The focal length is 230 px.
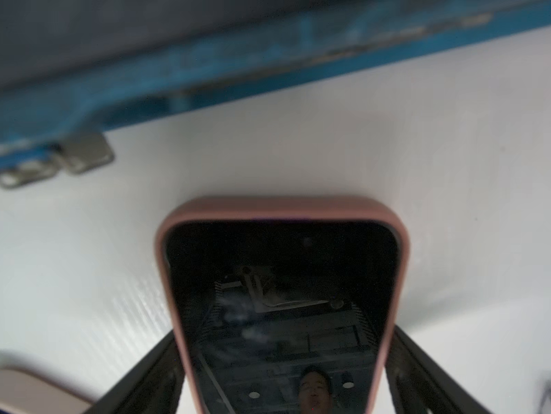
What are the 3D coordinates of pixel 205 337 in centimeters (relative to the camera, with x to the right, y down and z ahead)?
(-2.2, 3.9, 7.5)

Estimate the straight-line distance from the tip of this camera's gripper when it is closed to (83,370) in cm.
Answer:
9.4

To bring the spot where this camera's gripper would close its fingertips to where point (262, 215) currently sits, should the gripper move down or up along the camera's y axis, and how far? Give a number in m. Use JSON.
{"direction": "up", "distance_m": 0.047}

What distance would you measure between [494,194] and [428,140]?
0.096ft

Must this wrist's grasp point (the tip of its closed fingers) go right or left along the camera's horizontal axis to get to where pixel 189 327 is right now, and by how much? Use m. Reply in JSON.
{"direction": "left", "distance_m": 0.031}

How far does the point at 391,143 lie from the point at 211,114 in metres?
0.052

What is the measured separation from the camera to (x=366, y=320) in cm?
7.3

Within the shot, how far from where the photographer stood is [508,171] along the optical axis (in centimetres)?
6.8

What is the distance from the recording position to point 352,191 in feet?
0.239

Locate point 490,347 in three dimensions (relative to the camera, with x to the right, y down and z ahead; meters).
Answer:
(0.092, 0.056, 0.096)

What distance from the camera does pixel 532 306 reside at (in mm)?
87

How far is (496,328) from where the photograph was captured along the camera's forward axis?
3.63 inches

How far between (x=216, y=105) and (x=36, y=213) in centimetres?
7.0

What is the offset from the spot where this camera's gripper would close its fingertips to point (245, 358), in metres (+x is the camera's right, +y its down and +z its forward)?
(-0.014, -0.003, -0.018)

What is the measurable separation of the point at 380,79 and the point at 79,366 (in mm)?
160

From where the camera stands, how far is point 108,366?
0.355 ft

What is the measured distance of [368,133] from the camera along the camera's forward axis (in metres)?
0.066

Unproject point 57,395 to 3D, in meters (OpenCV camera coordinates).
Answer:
(-0.099, 0.080, 0.111)

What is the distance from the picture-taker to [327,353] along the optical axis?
7.6 centimetres

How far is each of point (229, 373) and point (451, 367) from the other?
98mm

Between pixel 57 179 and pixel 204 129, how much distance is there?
1.95 inches

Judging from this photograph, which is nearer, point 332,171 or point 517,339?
point 332,171

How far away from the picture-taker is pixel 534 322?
90 mm
